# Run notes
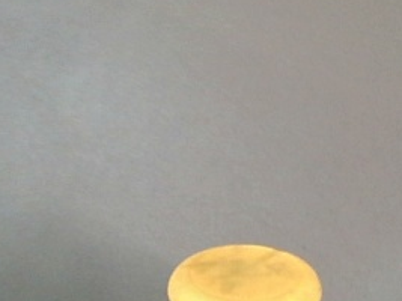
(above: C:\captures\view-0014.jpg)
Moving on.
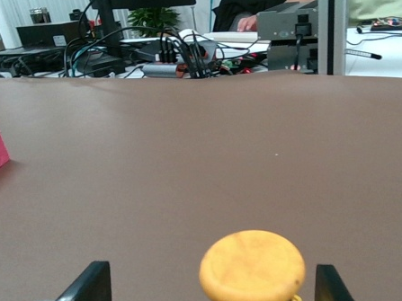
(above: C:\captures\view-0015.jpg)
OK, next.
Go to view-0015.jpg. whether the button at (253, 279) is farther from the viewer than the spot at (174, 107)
no
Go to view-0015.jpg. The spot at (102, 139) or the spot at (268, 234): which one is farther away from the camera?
spot at (102, 139)
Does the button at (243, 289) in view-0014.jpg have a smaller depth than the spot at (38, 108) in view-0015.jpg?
yes
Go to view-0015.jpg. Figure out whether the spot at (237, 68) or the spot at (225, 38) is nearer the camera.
spot at (237, 68)
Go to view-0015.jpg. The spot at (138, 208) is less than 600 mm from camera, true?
yes
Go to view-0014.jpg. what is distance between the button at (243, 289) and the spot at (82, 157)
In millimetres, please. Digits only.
234
